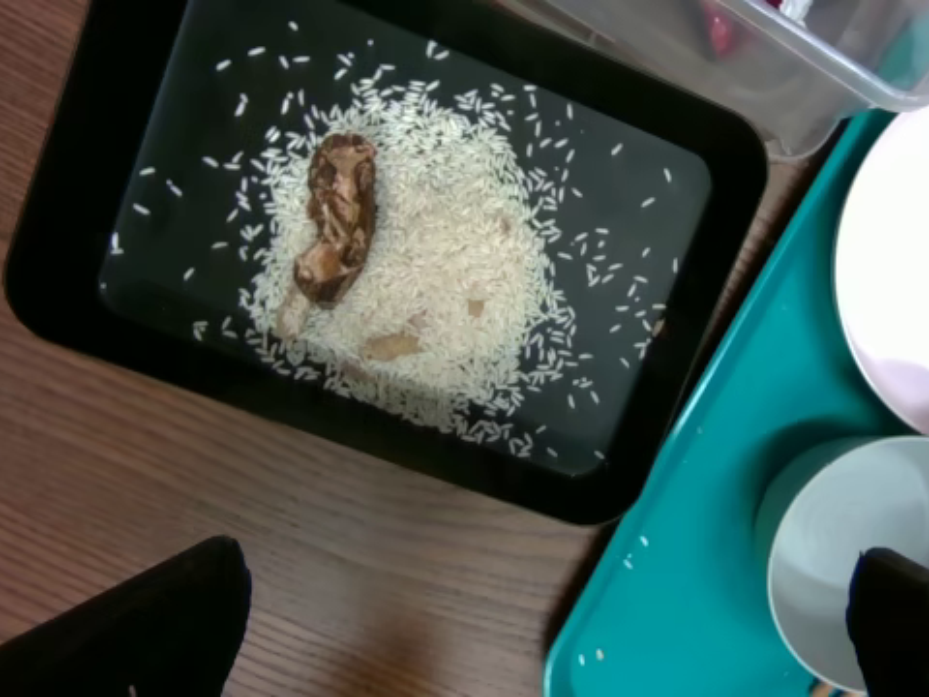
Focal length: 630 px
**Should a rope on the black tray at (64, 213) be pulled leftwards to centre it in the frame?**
No.

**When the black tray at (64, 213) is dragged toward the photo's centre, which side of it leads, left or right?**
Right.

